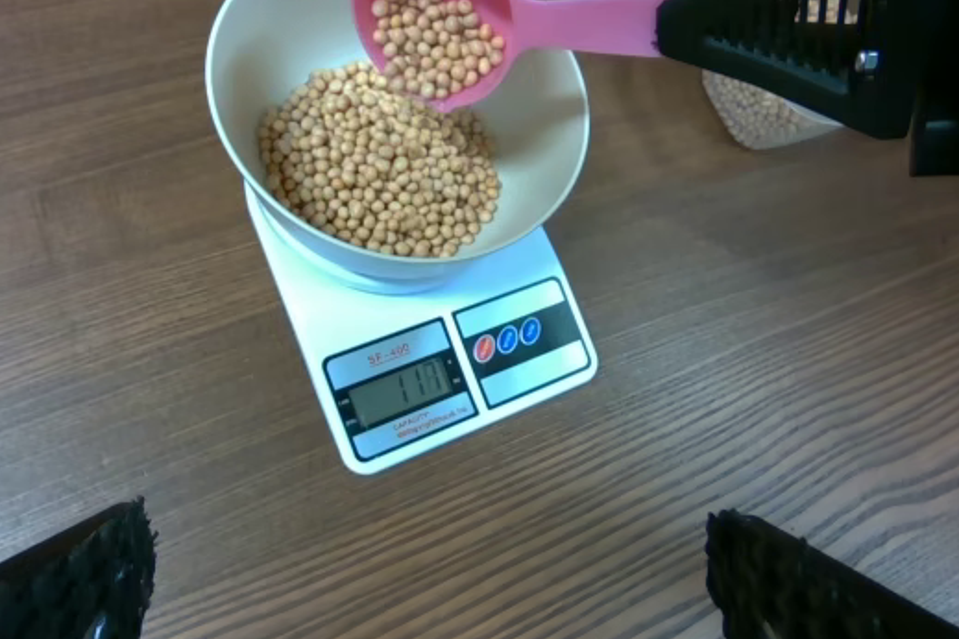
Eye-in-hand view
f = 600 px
### distance left right from fingers to the white bowl @ <285, 34> in cm?
7.7 centimeters left

### distance left right from fingers to the display @ <416, 383> in cm?
1.5 centimeters left

### distance left right from fingers to the pink scoop @ <568, 28> in cm?
4.4 centimeters right

### As seen by the hand camera, should the hand move up or down to line up on the pink scoop @ <568, 28>?
up

